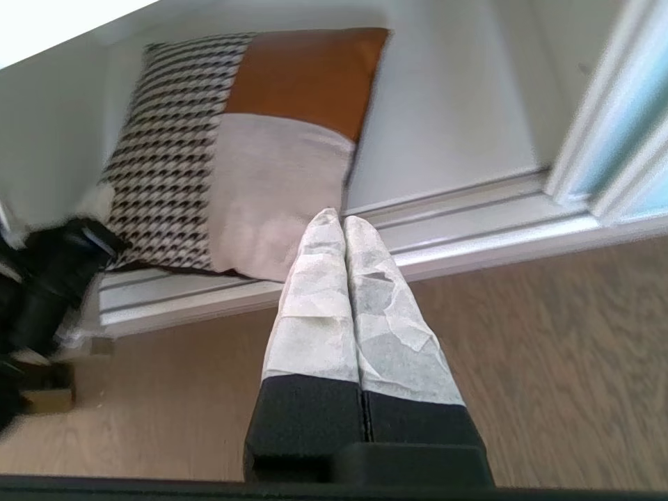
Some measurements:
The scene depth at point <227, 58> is 0.653 meters.
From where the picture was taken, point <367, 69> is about 0.655 meters away.
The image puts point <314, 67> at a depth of 0.636 meters.
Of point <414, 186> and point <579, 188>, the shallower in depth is point <579, 188>.
